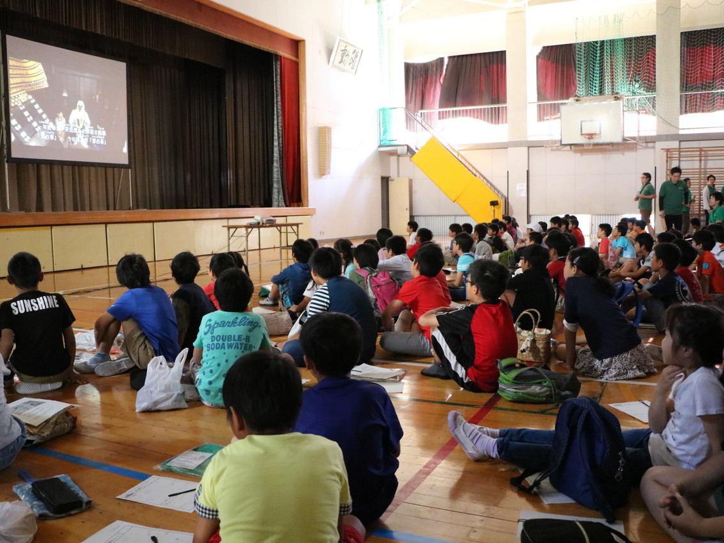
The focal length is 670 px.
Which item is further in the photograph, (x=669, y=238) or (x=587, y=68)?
(x=587, y=68)

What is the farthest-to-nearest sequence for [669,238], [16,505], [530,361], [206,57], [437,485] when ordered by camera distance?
[206,57] > [669,238] > [530,361] > [437,485] > [16,505]

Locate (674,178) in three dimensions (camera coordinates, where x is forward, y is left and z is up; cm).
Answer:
(1175, -540, 161)

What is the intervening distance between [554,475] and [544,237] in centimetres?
694

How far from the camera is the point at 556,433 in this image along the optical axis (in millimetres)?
2447

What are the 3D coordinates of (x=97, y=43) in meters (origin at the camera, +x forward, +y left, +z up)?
(11.49, 4.55, 3.92)

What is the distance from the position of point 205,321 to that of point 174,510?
1.19 m

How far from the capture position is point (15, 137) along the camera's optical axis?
960 centimetres

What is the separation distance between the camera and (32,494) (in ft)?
8.11

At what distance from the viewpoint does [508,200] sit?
17.8 meters

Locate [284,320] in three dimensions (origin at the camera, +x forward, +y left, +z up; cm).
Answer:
(549, 64, -40)

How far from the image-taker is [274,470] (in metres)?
1.47

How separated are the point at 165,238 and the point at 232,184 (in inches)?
124

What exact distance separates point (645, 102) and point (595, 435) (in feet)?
52.0

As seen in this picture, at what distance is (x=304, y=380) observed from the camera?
13.3ft

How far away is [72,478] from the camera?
2683 millimetres

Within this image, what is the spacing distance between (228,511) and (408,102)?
1931 centimetres

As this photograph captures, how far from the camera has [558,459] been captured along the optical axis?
2.42 meters

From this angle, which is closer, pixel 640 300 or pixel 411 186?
pixel 640 300

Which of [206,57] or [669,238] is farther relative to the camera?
[206,57]

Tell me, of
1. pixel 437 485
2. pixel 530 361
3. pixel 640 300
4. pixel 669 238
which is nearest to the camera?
pixel 437 485

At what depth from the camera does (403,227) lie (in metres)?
18.7

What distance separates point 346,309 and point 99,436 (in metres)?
1.56
